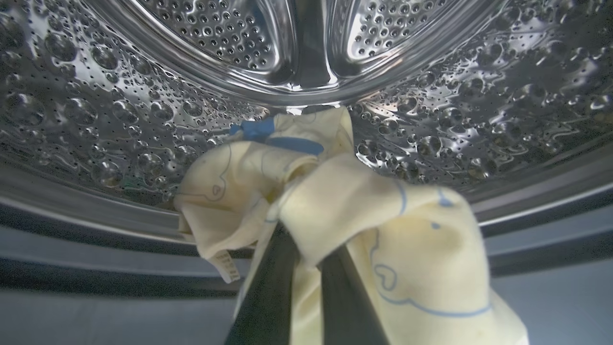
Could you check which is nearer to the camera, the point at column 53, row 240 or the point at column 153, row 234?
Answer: The point at column 53, row 240.
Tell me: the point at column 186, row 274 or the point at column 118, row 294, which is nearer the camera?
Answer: The point at column 118, row 294.
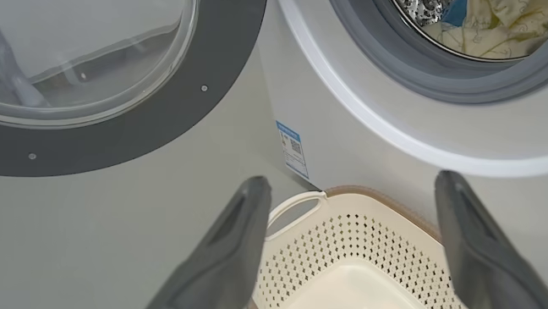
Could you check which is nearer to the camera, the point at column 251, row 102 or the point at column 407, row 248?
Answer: The point at column 407, row 248.
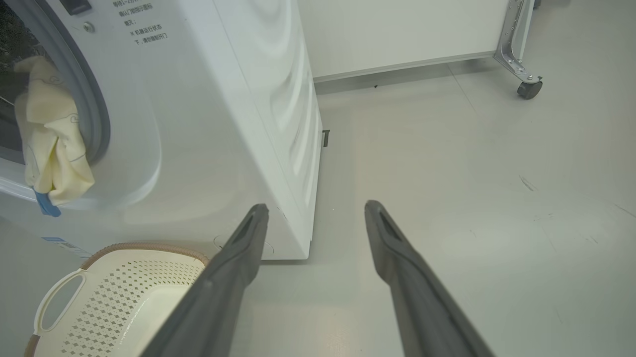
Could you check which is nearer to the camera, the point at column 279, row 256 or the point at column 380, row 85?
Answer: The point at column 279, row 256.
